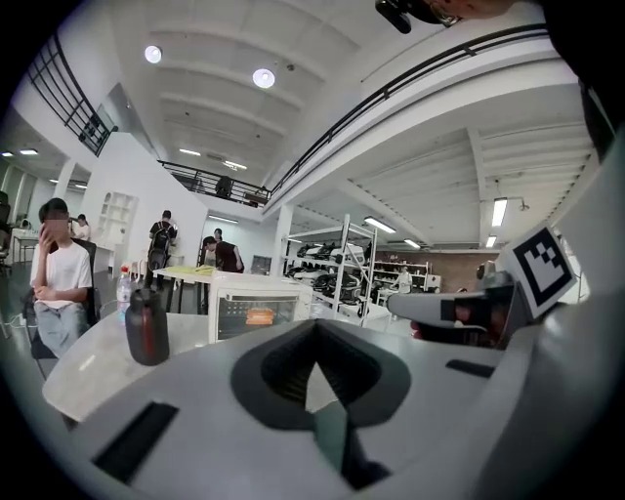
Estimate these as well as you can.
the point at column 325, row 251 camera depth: 1.97 metres.
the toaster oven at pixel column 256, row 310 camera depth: 0.53 metres.
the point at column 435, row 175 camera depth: 1.65 metres.
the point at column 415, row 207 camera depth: 2.76 metres.
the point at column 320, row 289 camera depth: 1.85 metres.
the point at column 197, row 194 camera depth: 3.74 metres.
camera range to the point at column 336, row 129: 2.32 metres.
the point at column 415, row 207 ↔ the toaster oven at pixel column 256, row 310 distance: 3.52 metres.
